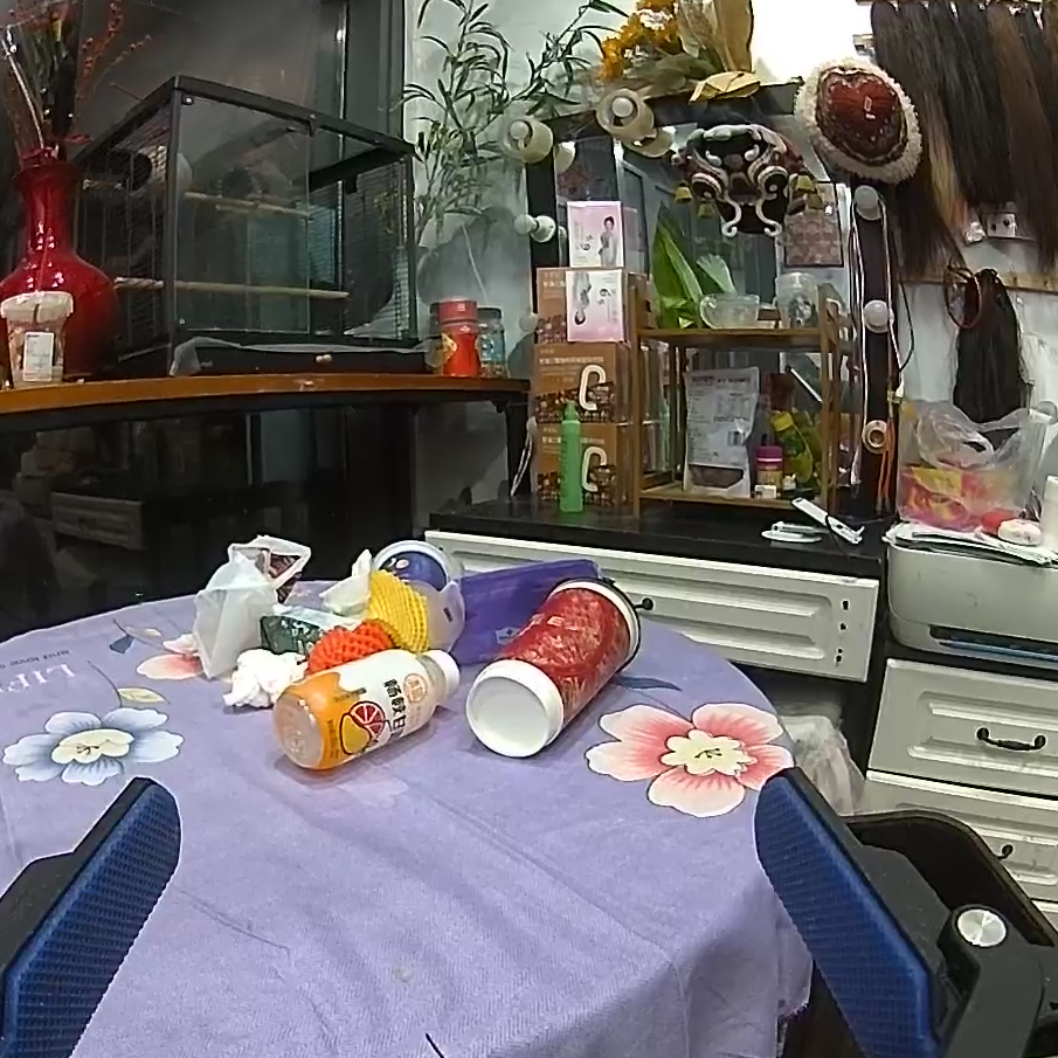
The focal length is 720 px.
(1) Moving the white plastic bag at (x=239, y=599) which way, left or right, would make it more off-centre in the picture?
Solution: Left
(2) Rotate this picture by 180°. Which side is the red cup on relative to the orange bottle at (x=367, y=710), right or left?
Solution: Left
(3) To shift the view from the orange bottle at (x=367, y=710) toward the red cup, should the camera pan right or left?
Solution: Right
